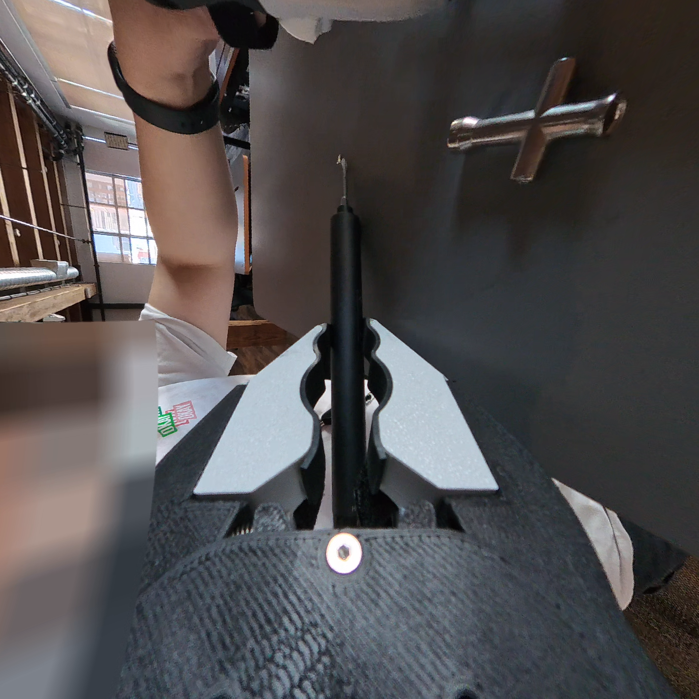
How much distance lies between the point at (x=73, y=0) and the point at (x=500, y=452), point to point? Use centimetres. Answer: About 673.6 centimetres.
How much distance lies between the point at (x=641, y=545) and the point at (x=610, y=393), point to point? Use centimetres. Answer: About 32.7 centimetres.
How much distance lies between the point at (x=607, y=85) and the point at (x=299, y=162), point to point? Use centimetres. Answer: About 19.9 centimetres.
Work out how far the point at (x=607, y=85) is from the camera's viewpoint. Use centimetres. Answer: The camera is 7.1 centimetres from the point at (x=607, y=85).
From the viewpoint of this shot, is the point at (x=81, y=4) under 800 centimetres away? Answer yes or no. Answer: yes
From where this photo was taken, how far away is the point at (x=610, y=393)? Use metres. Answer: The camera is 0.075 metres from the point at (x=610, y=393).
